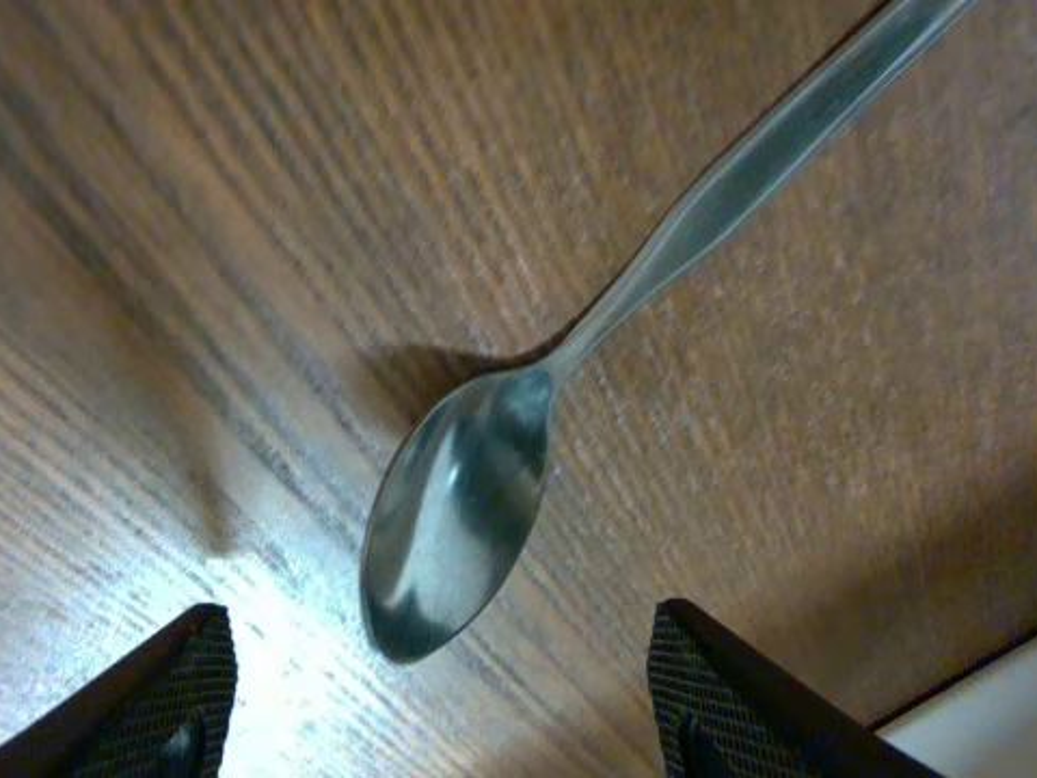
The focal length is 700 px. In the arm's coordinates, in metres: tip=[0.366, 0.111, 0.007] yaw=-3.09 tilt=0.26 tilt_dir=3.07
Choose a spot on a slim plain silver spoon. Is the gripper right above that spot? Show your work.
Slim plain silver spoon: pixel (456, 504)
Going straight down, the gripper lands at: (426, 596)
Error right in the image ≈ 0.005 m
Error up in the image ≈ 0.014 m
Image right, in the arm's axes = (cos(yaw), sin(yaw)) = (cos(-3.09), sin(-3.09)) = (-0.999, -0.052)
Image up, in the arm's axes = (-sin(yaw), cos(yaw)) = (0.052, -0.999)
Move = error right × image right + error up × image up = 0.005 × (-0.999, -0.052) + 0.014 × (0.052, -0.999) = (-0.004, -0.014) m
Target = tip + move = (0.366, 0.111) + (-0.004, -0.014) = (0.362, 0.097) m
Distance to move = √((-0.004)² + (-0.014)²) = 0.015 m
Lined up (within 0.02 m)? 0.015 < 0.02, so yes
